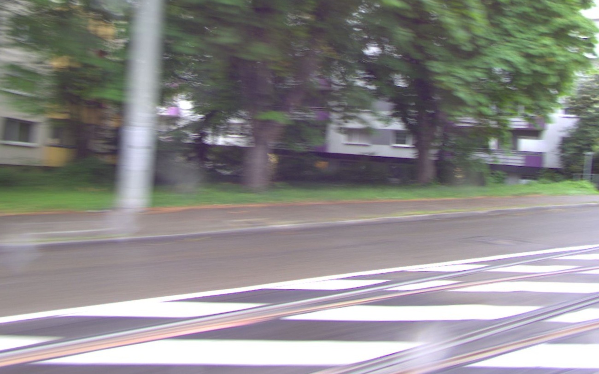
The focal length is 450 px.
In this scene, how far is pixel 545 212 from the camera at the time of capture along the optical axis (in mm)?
14474

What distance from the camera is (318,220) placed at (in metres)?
10.9

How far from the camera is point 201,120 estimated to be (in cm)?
2882

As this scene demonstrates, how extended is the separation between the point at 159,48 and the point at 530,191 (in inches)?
664

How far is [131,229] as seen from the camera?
8508mm

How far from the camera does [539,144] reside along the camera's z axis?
34.7 metres

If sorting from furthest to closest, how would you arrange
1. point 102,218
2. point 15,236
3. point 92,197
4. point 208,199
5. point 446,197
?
1. point 446,197
2. point 208,199
3. point 92,197
4. point 102,218
5. point 15,236

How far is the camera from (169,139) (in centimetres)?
2248

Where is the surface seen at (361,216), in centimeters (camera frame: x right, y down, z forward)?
(155, 72, 1184)

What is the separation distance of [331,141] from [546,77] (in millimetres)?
22895

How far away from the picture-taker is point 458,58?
61.0 feet

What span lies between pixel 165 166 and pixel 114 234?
39.9ft

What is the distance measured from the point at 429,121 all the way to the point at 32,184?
18.0 m

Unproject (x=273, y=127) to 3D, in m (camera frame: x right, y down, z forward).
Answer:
(-0.86, -1.87, 14.82)

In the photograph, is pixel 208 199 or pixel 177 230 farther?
pixel 208 199

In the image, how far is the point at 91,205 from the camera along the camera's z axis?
33.6 ft

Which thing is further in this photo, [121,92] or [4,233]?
[121,92]

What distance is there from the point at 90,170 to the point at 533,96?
717 inches

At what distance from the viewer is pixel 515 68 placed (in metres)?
18.3

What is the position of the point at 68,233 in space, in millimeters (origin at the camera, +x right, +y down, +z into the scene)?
(-4098, 802, 7737)

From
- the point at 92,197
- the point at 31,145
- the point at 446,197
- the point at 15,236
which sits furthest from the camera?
the point at 31,145

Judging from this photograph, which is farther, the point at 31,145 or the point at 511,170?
the point at 511,170

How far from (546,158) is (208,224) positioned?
32.5 m
